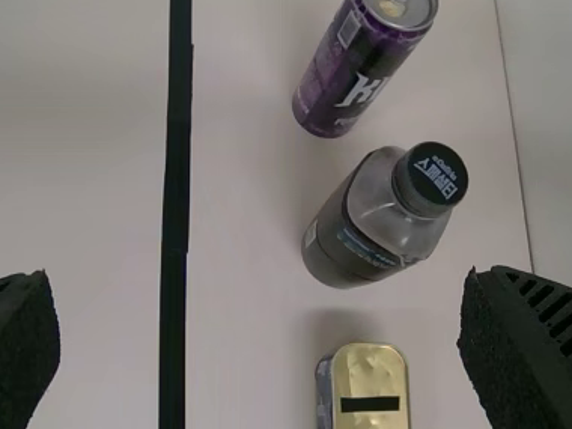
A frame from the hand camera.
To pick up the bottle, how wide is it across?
6.9 centimeters wide.
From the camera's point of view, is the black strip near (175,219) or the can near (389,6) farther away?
The black strip is the more distant one.
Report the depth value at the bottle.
The camera is 34.8 centimeters from the bottle.
